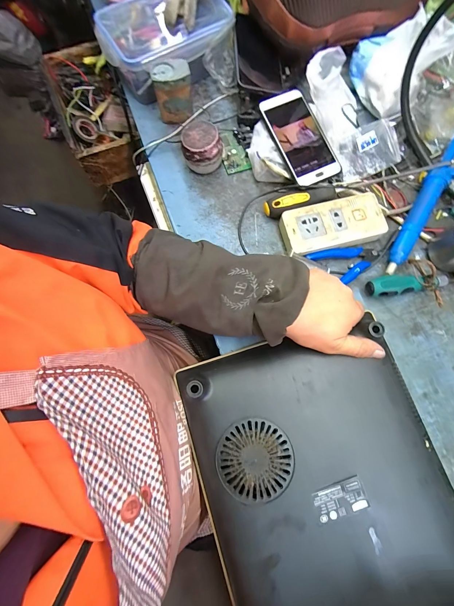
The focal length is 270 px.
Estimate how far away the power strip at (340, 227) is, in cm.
41.9
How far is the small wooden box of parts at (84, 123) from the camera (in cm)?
63.1
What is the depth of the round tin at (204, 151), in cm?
43.6
